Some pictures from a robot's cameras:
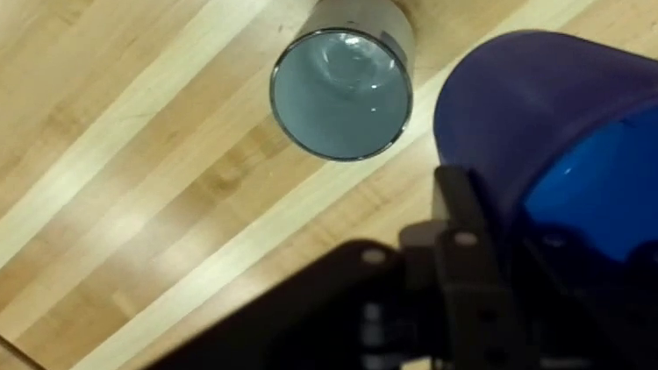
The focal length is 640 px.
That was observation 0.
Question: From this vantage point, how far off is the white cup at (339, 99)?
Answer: The depth is 324 mm.

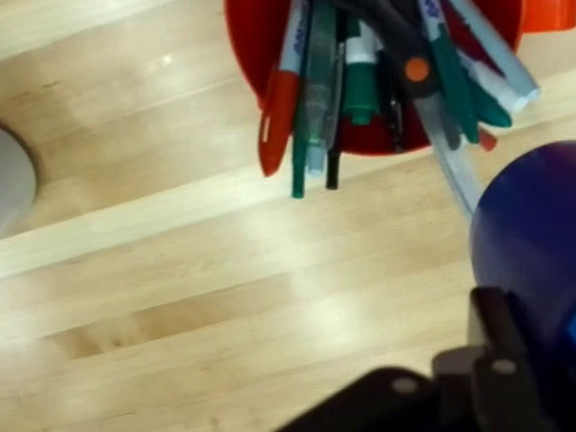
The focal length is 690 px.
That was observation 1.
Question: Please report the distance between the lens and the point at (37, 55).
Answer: Close to 444 mm.

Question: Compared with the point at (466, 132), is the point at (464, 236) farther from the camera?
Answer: Yes

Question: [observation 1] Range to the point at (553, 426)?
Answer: Depth: 95 mm.

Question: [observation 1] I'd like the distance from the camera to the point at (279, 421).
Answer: Close to 539 mm.

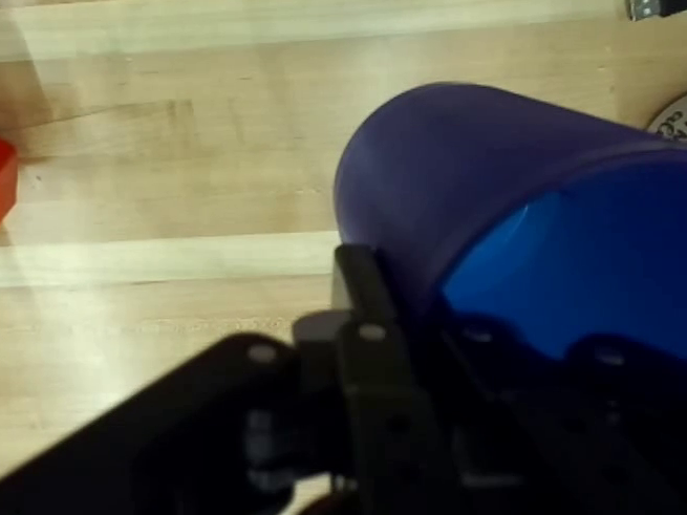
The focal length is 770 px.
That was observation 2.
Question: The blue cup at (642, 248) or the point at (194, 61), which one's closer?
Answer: The blue cup at (642, 248) is in front.

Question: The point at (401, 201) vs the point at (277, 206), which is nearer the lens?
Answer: I'd say the point at (401, 201).

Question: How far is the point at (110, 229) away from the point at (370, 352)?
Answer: Roughly 324 mm in a straight line.

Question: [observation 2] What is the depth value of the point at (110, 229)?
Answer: The depth is 416 mm.

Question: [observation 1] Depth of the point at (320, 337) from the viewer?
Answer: Maybe 499 mm.

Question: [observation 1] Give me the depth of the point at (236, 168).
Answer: I'd estimate 454 mm.

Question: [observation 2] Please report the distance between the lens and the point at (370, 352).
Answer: 123 mm, roughly.

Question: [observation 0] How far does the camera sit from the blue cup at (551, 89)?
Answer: Looks like 152 mm.

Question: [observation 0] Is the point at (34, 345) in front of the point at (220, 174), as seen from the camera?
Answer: No

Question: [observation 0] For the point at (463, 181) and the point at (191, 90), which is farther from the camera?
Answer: The point at (191, 90), it's more distant.

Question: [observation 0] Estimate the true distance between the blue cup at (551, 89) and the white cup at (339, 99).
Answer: ~180 mm

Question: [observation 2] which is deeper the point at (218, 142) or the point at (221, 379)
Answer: Looks like the point at (218, 142).

